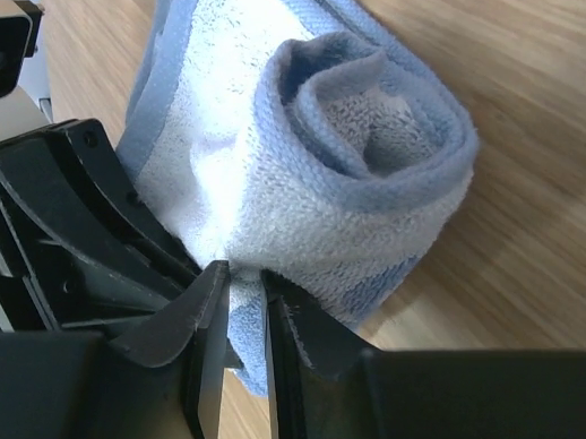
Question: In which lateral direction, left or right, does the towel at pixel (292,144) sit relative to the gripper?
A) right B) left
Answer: A)

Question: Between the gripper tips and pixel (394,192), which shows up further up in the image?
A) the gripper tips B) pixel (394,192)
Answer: B)

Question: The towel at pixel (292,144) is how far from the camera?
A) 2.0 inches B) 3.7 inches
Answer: B)

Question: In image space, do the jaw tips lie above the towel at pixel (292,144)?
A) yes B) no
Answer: B)

